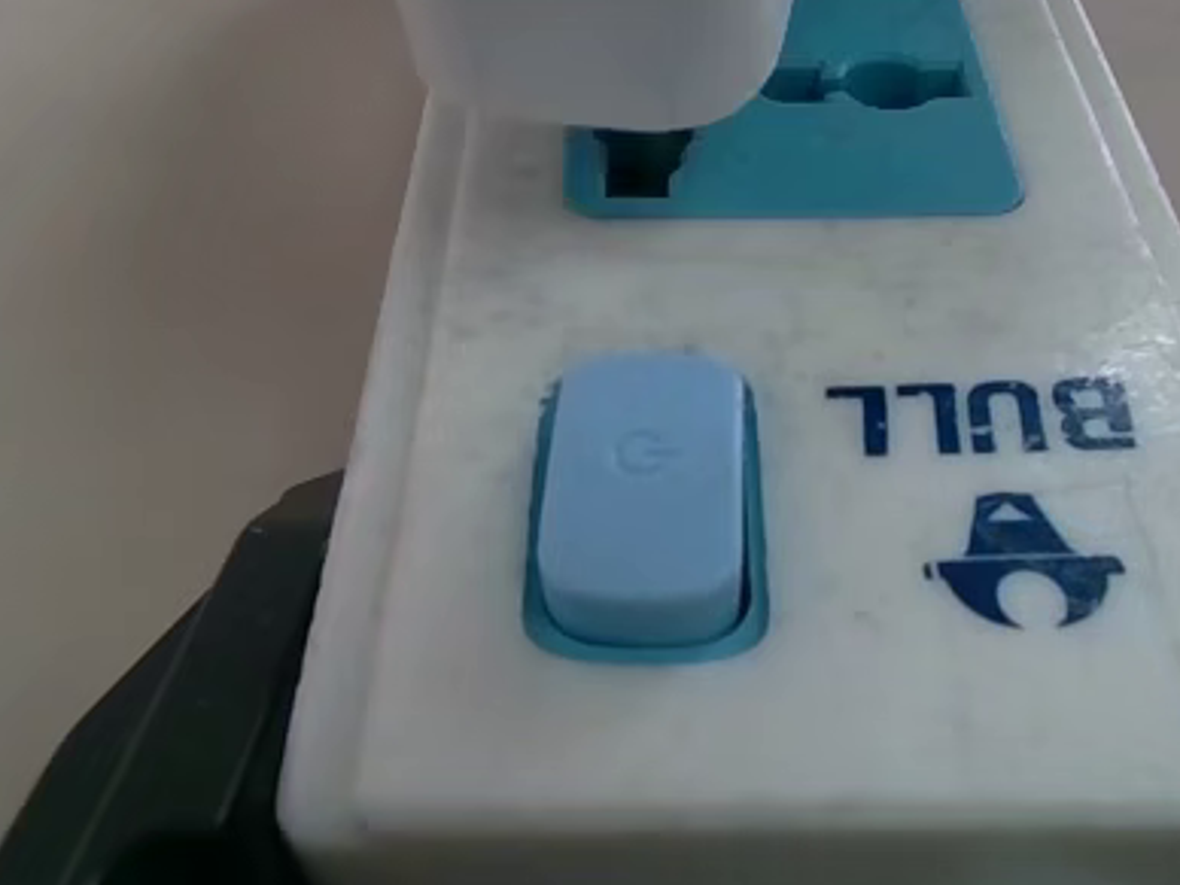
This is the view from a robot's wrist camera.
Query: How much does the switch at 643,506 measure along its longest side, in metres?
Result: Roughly 0.017 metres.
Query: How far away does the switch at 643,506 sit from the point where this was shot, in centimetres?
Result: Roughly 6.6 centimetres.
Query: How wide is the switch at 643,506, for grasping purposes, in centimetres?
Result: Roughly 1.1 centimetres.
